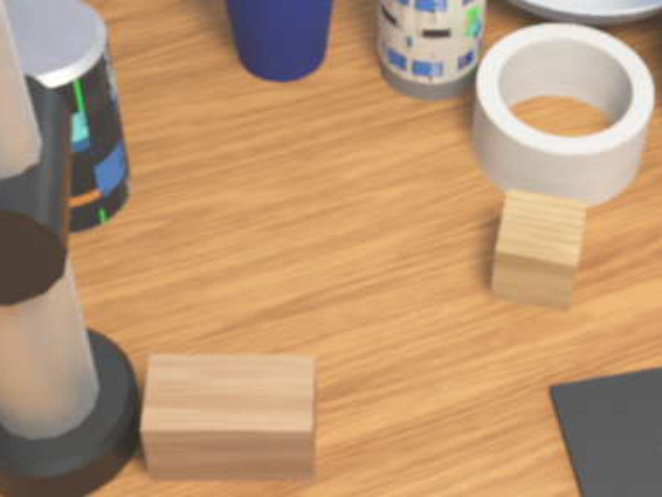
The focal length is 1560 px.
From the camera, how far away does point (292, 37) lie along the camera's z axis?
887mm

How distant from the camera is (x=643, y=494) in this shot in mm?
745

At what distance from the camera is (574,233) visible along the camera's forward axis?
797mm

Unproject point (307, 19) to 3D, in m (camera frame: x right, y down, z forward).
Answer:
(-0.013, -0.129, 0.879)

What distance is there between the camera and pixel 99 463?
0.740m

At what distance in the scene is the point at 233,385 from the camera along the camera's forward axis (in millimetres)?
739

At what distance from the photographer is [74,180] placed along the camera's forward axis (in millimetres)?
816

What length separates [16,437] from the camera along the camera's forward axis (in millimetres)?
739

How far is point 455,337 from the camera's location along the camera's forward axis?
81.0cm

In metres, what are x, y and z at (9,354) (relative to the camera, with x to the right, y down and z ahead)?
(-0.137, 0.045, 0.682)

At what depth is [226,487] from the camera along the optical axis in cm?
76.0
